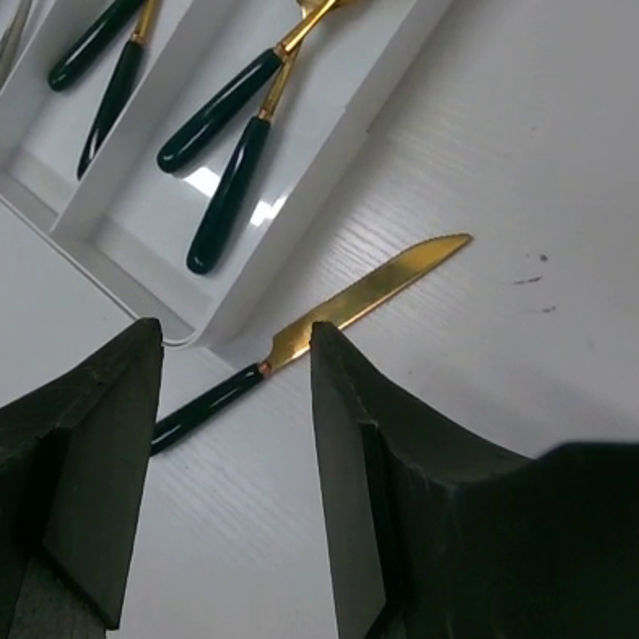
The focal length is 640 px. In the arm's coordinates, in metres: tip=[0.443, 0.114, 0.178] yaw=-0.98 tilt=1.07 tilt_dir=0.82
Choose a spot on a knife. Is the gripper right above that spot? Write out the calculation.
Knife: pixel (423, 257)
Spot straight below the gripper: (381, 341)
Offset right in the picture ≈ 0.021 m
Offset up in the picture ≈ 0.038 m
Picture right, in the arm's axes = (cos(yaw), sin(yaw)) = (cos(-0.98), sin(-0.98)) = (0.557, -0.830)
Picture up, in the arm's axes = (-sin(yaw), cos(yaw)) = (0.830, 0.557)
Move = offset right × picture right + offset up × picture up = 0.021 × (0.557, -0.830) + 0.038 × (0.830, 0.557) = (0.043, 0.004) m
Goal = tip + move = (0.443, 0.114) + (0.043, 0.004) = (0.486, 0.118) m
Distance to move = √(0.043² + 0.004²) = 0.043 m
Lined up (within 0.02 m)? 0.043 ≥ 0.02, so no
